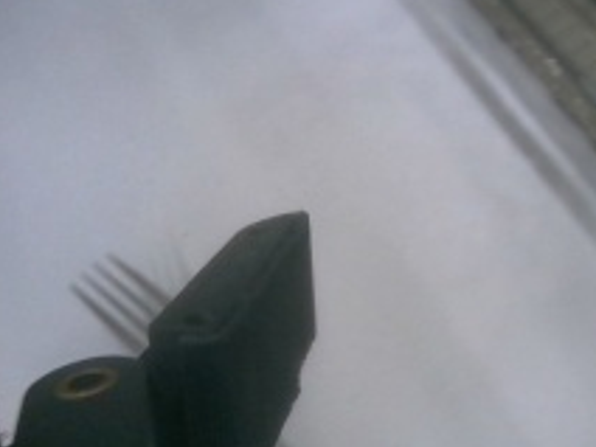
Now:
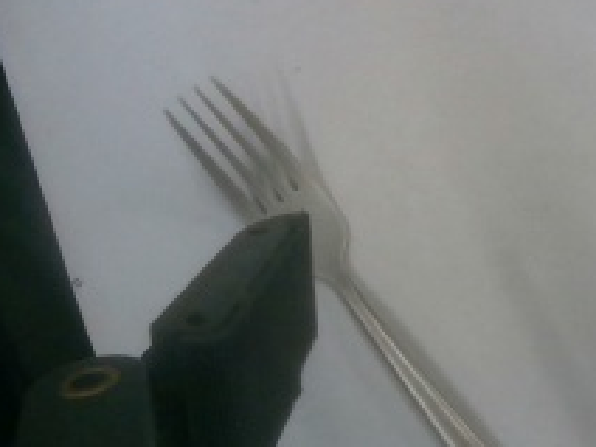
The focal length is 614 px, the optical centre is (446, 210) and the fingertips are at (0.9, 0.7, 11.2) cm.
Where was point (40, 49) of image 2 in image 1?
out of view
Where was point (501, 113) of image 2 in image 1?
[348, 251]
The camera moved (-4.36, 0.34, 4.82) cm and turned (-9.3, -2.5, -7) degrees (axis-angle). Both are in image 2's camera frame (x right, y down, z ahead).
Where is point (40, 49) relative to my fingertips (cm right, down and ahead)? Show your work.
Same point in image 1: out of view, so can't triangulate
Depth by eye ≈ 20.7 cm
Right of the camera = (x - centre x) * depth / focal length = (40 - 446) * 20.7 / 614 = -13.7 cm
Down from the camera = (y - centre y) * depth / focal length = (49 - 210) * 20.7 / 614 = -5.4 cm
From the fingertips = (right, down, depth) - fingertips = (-13.7, -5.4, 20.7) - (0.9, 0.7, 11.2) = (-14.6, -6.1, 9.5) cm
If I closed now, would that point be between the fingertips? no
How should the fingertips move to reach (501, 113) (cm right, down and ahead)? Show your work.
Same point in image 1: (348, 251)
Lens distortion: small
Corrected for the turn = (348, 251) rotated by (9.3, 2.5, 7) degrees = (377, 141)
Shift in x = 377 - 501 = -124 px
Pixels from centre = 377 - 446 = -69 px
Depth = (focal length * move right - pixels from centre * move ahead) / shift = (614 * (-4.36) - (-69) * 4.82) / (-124) = (-2677.04 - (-332.58)) / (-124) = -2344.46 / (-124) = 18.9 cm
Right of the camera = (x - centre x) * depth / focal length = (501 - 446) * 18.9 / 614 = 1.7 cm
Down from the camera = (y - centre y) * depth / focal length = (113 - 210) * 18.9 / 614 = -3.0 cm
From the fingertips = (right, down, depth) - fingertips = (1.7, -3.0, 18.9) - (0.9, 0.7, 11.2) = (0.8, -3.7, 7.7) cm
If I closed now, would that point be between the fingertips? no
